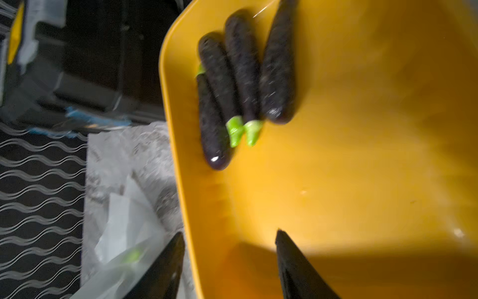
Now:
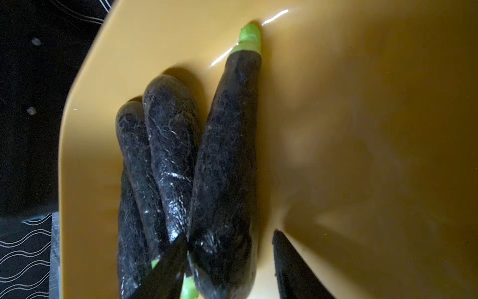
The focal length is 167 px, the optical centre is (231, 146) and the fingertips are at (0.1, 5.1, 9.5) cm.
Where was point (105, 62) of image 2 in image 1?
[206, 1]
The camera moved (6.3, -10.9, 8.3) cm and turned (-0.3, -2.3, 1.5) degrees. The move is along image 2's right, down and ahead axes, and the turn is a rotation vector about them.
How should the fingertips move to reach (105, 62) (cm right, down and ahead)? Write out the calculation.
Same point in image 1: (206, 1)
Lens distortion: small
With the camera's turn undone = (206, 1) rotated by (0.3, 2.3, -1.5) degrees = (209, 1)
Disparity in x = 209 − 105 = 104 px
Pixels from centre = 209 − 231 = -22 px
Depth = (focal length × move right − pixels from centre × move ahead) ÷ disparity = (167 × 6.3 − (-22) × 8.3) ÷ 104 = (1052.1 − (-182.6)) ÷ 104 = 1234.7 ÷ 104 = 11.9 cm
Right of the camera ≈ -9.0 cm
Down from the camera ≈ -5.5 cm
Offset = (right, down, depth) − fingertips = (-9.0, -5.5, 11.9) − (0.1, 5.1, 9.5) = (-9.1, -10.6, 2.4) cm
Would the fingertips close on that exact spot? no
